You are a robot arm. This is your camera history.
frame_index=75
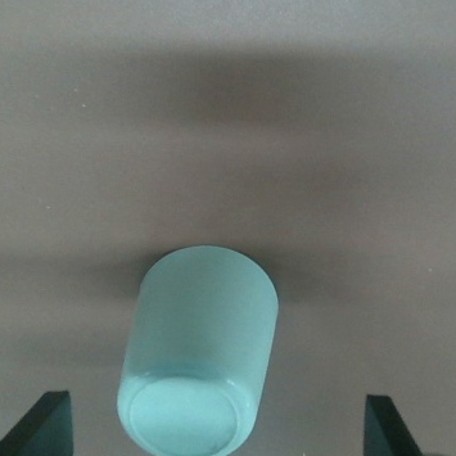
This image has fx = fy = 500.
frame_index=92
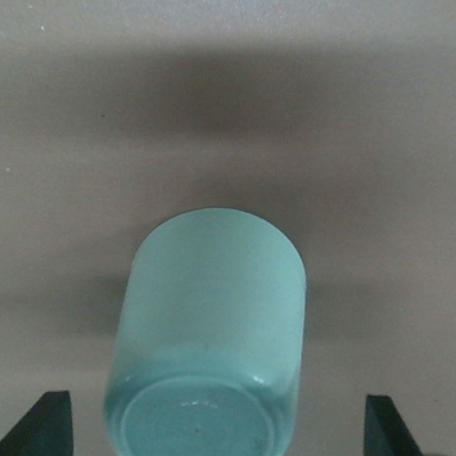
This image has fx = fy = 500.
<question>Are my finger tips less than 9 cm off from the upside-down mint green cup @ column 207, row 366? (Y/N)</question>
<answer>Y</answer>
